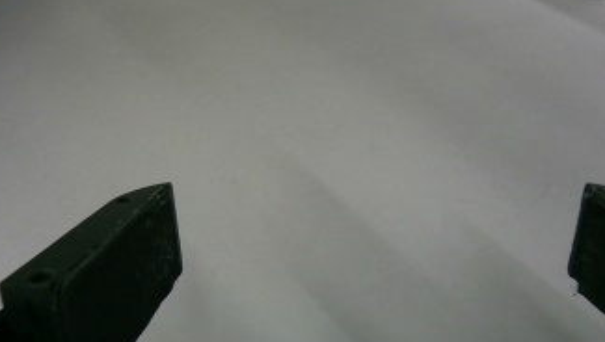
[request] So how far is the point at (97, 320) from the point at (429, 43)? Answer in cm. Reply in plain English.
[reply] Straight line: 14.6 cm.
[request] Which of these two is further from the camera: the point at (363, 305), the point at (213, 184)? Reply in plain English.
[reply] Farther: the point at (213, 184)
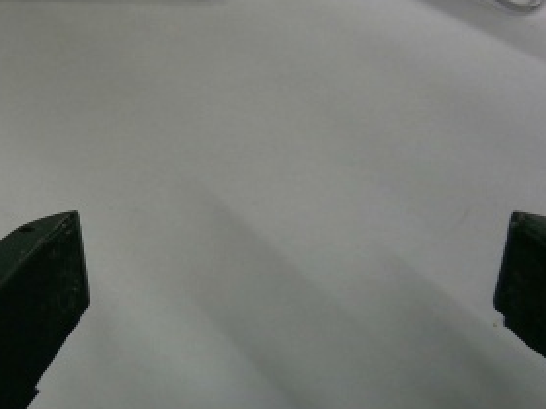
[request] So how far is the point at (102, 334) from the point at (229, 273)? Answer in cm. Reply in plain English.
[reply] Straight line: 4.2 cm.
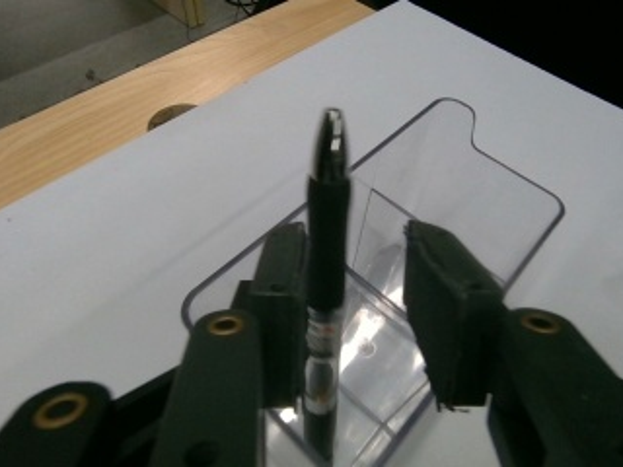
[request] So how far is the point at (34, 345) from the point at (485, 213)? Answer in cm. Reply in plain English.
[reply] Straight line: 21.5 cm.
